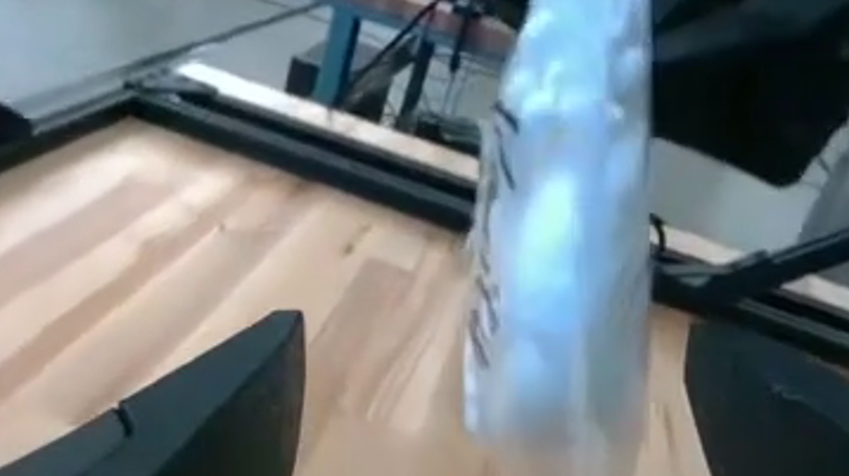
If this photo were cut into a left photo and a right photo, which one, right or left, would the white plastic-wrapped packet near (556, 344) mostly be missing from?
Left.
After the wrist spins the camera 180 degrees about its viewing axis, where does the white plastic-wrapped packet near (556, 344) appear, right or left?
Left.
